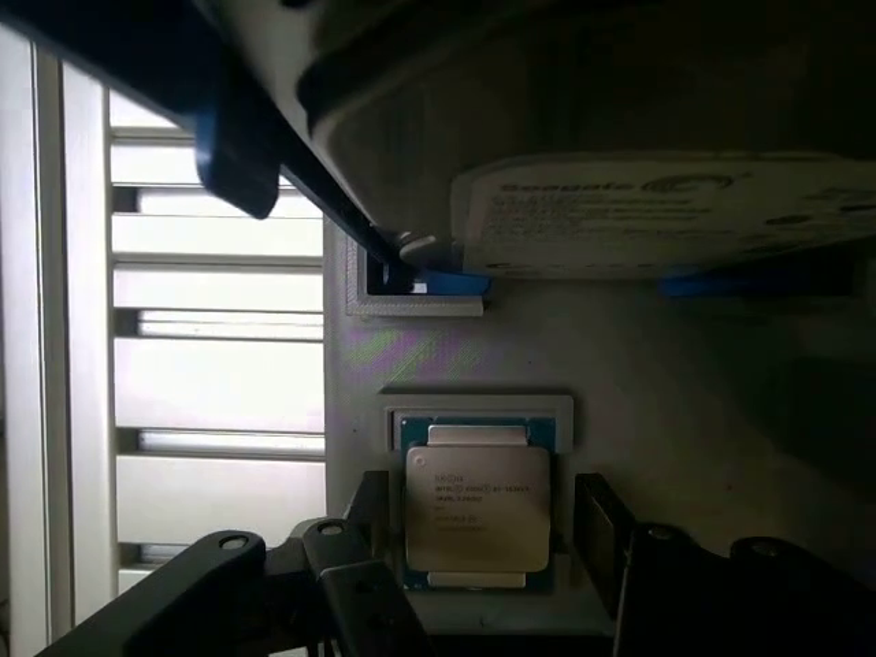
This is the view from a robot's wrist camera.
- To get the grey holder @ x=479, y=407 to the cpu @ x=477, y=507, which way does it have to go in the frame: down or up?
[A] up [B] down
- [B]
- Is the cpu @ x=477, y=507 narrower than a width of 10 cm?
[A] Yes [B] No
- [A]
